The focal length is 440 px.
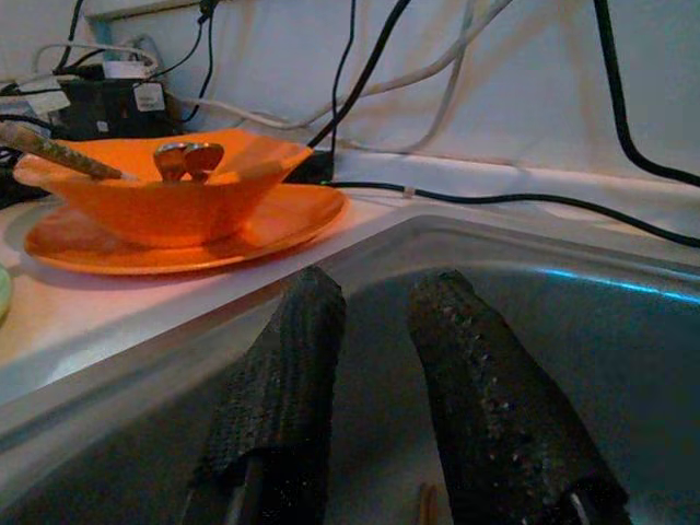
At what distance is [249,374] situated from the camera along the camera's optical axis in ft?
0.221

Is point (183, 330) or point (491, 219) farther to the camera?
point (491, 219)

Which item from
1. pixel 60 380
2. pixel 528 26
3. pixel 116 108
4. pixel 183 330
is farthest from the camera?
pixel 116 108

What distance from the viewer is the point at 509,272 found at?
27.3 cm

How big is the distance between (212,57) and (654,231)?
1.675 ft

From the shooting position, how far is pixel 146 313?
0.714ft

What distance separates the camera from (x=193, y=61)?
57.6cm

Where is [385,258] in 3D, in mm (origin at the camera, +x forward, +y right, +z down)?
(285, 24, 0)

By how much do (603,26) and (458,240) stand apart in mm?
146

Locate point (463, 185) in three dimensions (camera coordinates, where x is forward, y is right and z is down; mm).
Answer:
(386, 101, -64)

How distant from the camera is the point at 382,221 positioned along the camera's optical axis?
347 mm

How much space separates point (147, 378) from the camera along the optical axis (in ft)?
0.550

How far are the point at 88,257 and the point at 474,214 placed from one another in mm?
272

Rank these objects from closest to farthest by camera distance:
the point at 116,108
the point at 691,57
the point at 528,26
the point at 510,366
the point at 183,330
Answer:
the point at 510,366 → the point at 183,330 → the point at 691,57 → the point at 528,26 → the point at 116,108

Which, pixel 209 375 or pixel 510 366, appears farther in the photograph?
pixel 209 375

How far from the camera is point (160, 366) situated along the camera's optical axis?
17.4 centimetres

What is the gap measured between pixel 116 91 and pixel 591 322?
0.572 meters

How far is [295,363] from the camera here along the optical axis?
6.9 cm

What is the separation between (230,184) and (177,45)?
0.453 meters

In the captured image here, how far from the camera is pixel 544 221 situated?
1.083ft

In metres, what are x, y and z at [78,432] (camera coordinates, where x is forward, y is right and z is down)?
(0.143, -0.087, 0.056)

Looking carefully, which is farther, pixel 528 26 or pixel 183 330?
pixel 528 26

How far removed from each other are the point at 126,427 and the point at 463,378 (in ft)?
0.429
